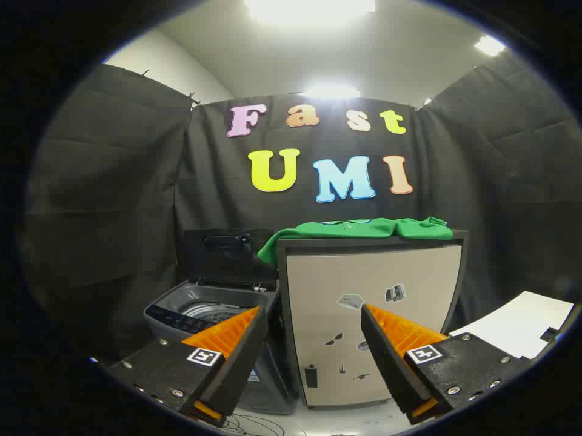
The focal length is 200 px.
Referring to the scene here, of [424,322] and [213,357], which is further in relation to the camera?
[424,322]

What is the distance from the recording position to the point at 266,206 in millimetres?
1186

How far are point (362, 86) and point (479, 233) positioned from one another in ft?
8.847

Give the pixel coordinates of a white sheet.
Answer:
[520, 330]

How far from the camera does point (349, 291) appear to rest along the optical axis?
33.0 cm

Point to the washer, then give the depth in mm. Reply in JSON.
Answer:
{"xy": [196, 308], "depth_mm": 594}

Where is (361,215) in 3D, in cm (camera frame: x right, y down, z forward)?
(41.4, -2.1, 111.8)

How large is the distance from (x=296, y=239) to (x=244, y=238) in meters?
0.348

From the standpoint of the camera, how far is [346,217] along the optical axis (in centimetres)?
113.4

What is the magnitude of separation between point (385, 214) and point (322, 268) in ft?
2.999

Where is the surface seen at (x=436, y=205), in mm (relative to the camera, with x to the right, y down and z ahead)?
(880, -99, 973)

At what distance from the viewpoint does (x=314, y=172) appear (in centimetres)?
120.3

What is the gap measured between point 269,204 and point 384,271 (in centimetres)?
94.3

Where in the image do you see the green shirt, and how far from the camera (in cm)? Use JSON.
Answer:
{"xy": [360, 230], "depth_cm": 35.6}

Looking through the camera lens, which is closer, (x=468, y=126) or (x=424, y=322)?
(x=424, y=322)

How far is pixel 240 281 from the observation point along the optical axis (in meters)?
0.666

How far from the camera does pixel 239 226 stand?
115.7 cm

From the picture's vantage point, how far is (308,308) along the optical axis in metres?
0.343

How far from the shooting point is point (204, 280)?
68.2 cm

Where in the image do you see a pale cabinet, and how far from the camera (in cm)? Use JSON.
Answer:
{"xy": [328, 283], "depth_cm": 33.7}

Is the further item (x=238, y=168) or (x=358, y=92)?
(x=358, y=92)
